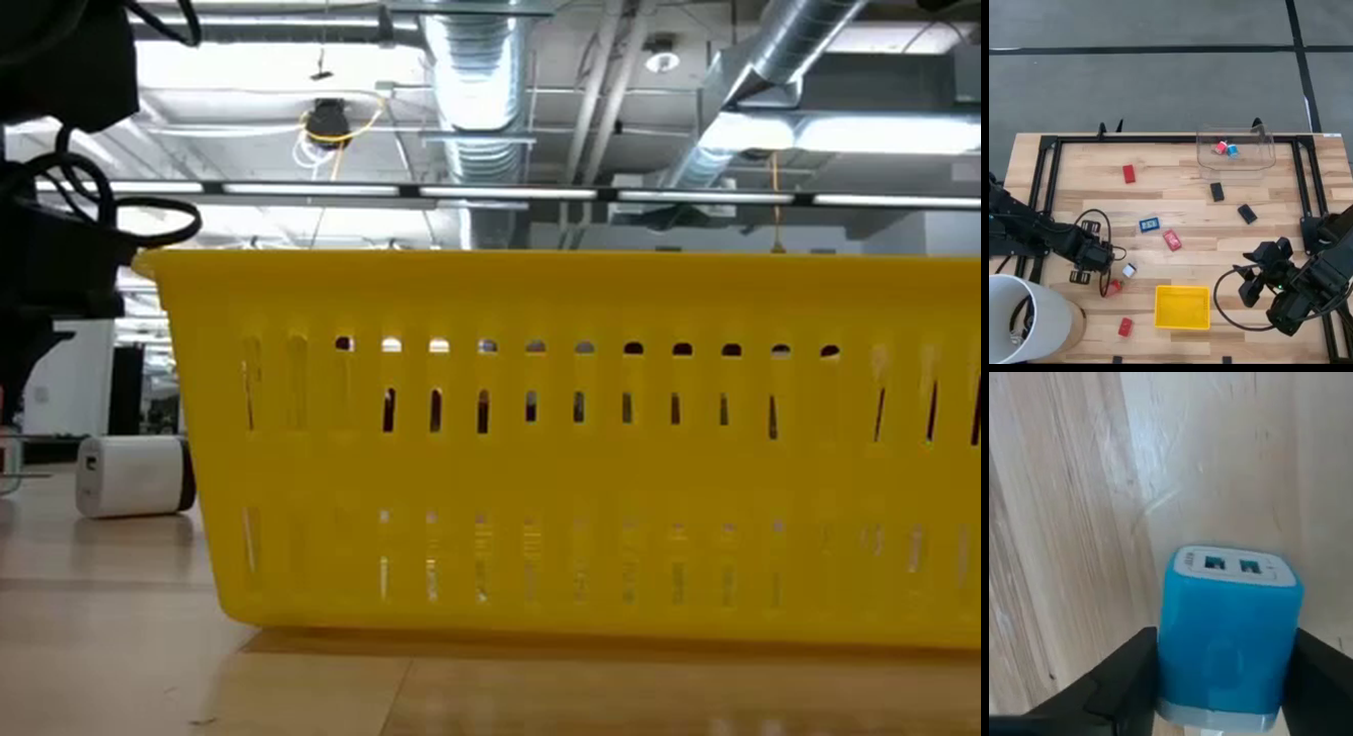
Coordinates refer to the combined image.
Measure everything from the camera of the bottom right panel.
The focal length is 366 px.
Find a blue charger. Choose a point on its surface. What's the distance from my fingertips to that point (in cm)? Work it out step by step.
Where the fingertips would meet: pixel (1219, 642), depth ≈ 11.0 cm
Blue charger: pixel (1228, 637), depth ≈ 8.2 cm
Ahead = object depth − fingertip depth = 8.2 − 11.0 = -2.8 cm
Right of the fingertips ≈ 0.0 cm
Down from the fingertips ≈ -0.6 cm
Total distance = √(ahead² + right² + down²) = √((-2.8)² + 0.0² + (-0.6)²) = 2.9 cm
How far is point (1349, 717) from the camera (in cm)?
6.4
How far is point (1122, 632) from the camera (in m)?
0.122
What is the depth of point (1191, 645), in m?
0.083
